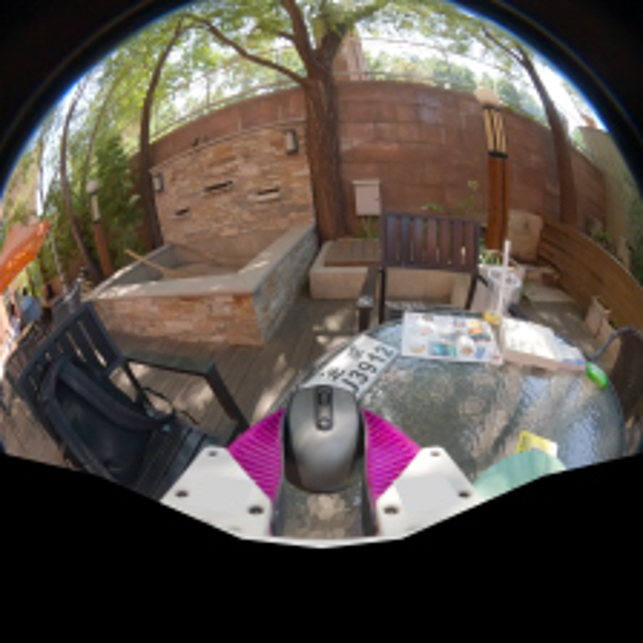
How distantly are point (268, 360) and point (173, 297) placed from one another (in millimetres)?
877

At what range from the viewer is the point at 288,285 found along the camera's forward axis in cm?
209.6

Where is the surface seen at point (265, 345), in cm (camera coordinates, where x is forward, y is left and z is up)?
(171.8, 39.4, -17.6)

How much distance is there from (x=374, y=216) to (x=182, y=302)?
8.023 ft

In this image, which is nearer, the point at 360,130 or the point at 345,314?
the point at 345,314

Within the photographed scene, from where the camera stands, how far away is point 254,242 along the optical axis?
3.271 m

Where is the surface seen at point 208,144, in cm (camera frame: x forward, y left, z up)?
(256.9, 158.9, 245.1)

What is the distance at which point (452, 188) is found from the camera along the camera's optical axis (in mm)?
2601

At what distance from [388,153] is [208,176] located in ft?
8.058

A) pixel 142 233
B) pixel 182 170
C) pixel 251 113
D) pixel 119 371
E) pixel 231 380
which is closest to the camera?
pixel 231 380

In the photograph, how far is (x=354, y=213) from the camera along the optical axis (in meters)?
3.015

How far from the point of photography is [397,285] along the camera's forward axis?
6.962 ft

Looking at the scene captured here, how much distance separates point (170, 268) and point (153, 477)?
382.3 centimetres

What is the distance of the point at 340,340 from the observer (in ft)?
5.600

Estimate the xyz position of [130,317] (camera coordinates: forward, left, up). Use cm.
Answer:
(189.7, 184.8, 3.3)

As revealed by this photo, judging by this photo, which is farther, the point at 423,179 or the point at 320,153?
the point at 423,179

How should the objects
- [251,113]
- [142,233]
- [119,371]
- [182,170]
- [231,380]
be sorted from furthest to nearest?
1. [142,233]
2. [182,170]
3. [251,113]
4. [119,371]
5. [231,380]

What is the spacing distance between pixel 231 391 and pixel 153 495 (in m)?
0.945

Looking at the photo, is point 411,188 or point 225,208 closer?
point 411,188

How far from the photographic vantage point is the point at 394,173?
2.685 m

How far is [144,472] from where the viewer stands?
498 mm

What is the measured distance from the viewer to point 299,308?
6.955ft

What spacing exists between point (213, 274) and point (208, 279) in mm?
1541
